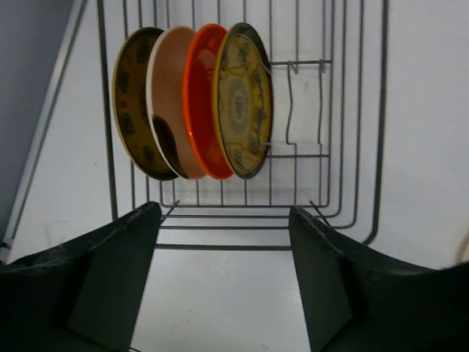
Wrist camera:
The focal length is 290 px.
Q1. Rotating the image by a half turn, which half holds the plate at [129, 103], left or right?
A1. right

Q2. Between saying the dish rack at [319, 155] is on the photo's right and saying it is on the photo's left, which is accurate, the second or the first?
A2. the first

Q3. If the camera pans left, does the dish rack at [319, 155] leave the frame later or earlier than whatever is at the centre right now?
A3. earlier

